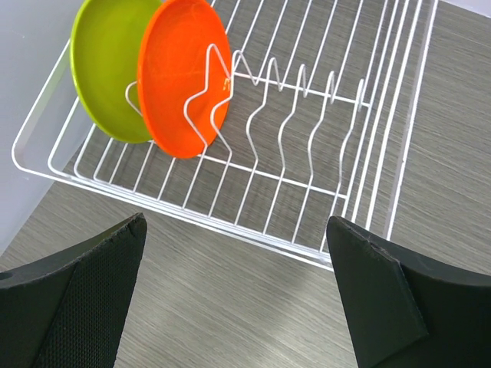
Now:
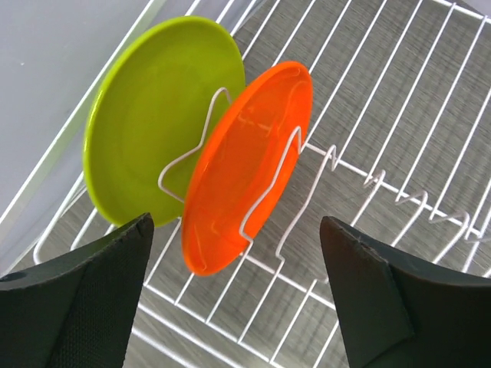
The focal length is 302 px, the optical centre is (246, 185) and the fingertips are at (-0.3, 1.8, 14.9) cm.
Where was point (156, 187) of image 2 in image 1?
[125, 100]
